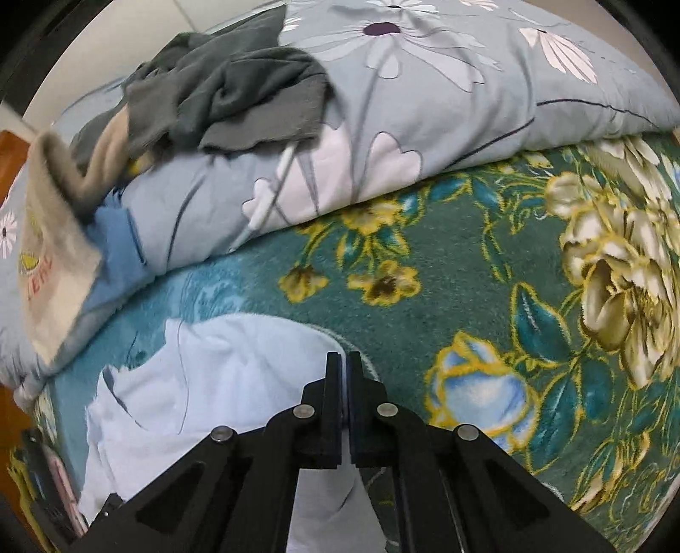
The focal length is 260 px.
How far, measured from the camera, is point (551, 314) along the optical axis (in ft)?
0.412

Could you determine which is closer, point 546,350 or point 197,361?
point 546,350

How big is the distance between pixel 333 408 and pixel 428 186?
155mm

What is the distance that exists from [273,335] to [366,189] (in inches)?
4.37

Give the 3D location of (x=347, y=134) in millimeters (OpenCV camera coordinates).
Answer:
(5, -101, 145)

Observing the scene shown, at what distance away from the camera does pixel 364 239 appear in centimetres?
16.8

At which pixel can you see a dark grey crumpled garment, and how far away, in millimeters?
(225, 94), 141 millimeters

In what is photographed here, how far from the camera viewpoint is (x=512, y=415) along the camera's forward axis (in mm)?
119

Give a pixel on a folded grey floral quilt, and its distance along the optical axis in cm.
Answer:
(424, 106), 13.4 cm

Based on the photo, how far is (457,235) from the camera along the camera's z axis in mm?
153

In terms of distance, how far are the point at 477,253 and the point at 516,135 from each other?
0.103 meters

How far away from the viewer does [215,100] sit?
14.3 centimetres

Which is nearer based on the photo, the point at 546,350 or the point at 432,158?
the point at 546,350

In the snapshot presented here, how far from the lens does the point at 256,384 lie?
0.505 ft

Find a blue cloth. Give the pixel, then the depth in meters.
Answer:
[119,251], 0.166 meters

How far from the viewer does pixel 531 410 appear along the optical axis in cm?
11.5

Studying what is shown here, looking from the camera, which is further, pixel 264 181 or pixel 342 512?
pixel 264 181

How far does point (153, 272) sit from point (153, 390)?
10.5 centimetres

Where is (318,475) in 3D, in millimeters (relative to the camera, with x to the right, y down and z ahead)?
(-12, 108, 126)

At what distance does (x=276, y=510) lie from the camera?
0.133ft
